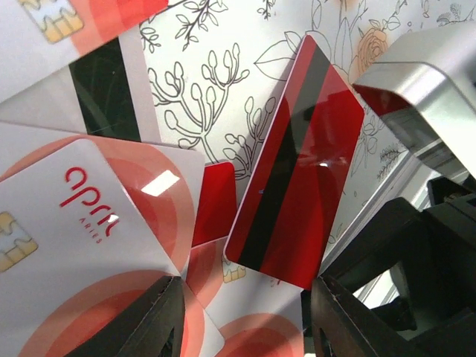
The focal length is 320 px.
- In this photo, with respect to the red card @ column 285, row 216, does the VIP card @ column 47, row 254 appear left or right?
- left
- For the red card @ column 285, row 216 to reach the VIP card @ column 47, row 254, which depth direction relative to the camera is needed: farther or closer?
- closer
